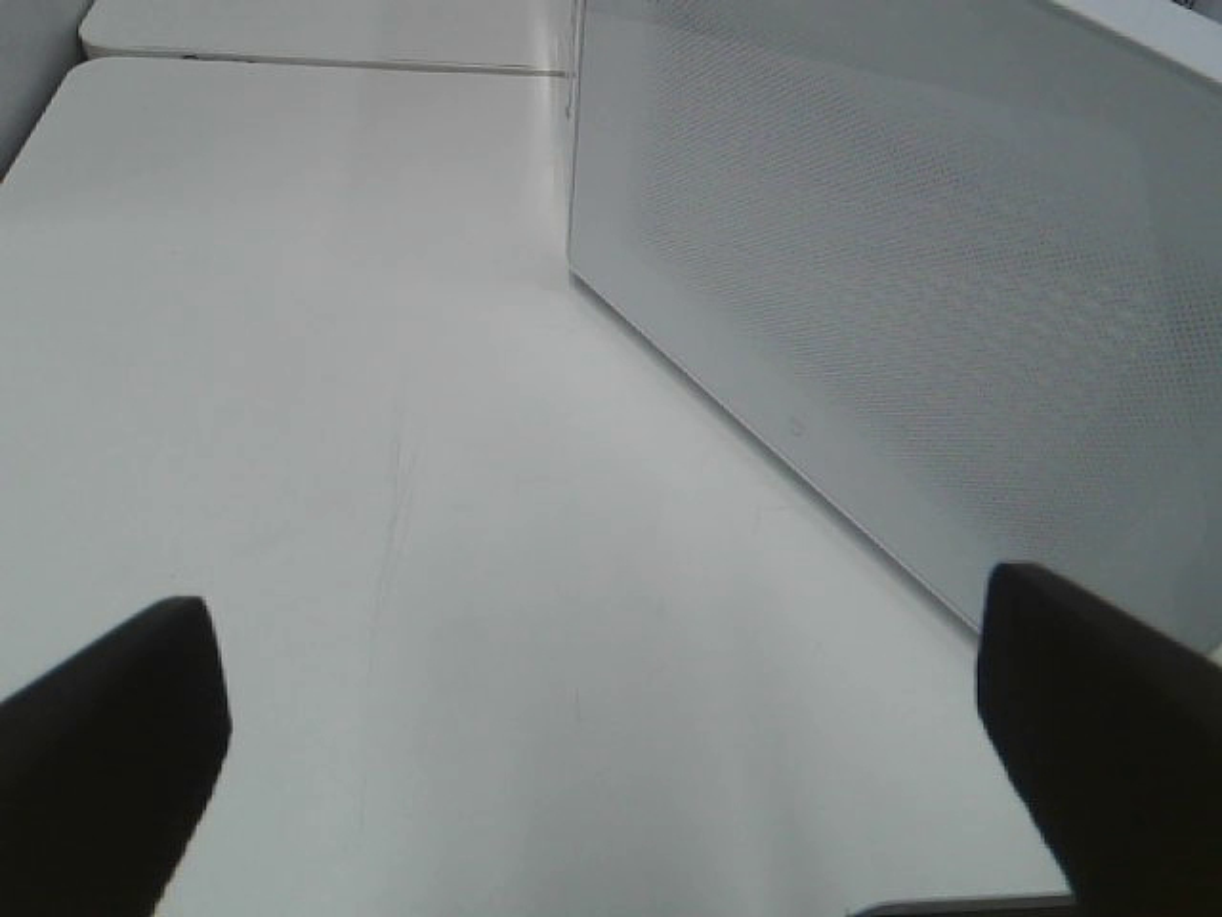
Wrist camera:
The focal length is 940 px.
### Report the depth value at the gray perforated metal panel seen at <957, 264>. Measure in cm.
34.4cm

